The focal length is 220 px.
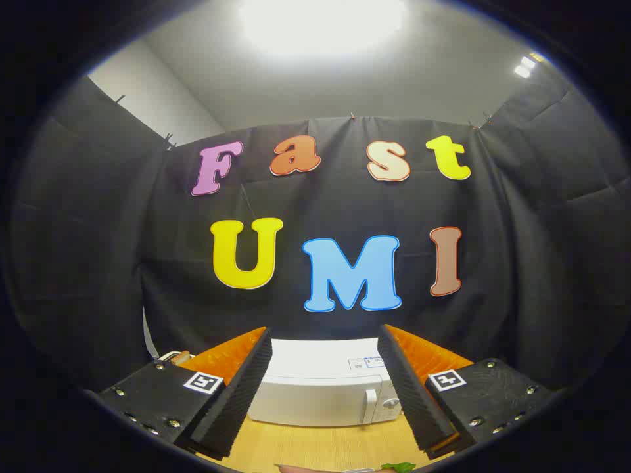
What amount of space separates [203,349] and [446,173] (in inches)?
53.80

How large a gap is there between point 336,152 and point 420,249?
570 millimetres

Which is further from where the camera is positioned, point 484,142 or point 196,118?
point 196,118

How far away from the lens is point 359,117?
92.8 cm

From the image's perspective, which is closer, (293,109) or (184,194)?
(184,194)

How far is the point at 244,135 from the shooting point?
975 millimetres

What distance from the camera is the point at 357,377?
37.1 centimetres

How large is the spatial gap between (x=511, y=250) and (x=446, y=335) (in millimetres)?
494

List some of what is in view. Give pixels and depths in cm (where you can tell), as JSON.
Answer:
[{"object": "light wooden table", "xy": [320, 447]}, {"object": "vertical handle", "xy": [369, 404], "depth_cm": 32.2}, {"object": "green leaf", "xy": [398, 467]}, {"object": "white microwave", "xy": [320, 388], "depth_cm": 35.1}]

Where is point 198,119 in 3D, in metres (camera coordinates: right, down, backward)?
(-1.334, -1.524, -1.805)

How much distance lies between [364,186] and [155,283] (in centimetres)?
106.0

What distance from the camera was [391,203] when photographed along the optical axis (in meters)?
0.77

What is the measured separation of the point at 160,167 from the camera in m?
0.97

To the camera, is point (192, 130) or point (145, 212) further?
point (192, 130)

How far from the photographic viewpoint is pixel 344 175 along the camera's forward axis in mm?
825

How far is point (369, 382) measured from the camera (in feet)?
1.13

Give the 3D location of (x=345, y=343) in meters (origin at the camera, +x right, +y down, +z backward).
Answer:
(0.090, 0.382, -0.591)

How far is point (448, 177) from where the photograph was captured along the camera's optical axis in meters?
0.76
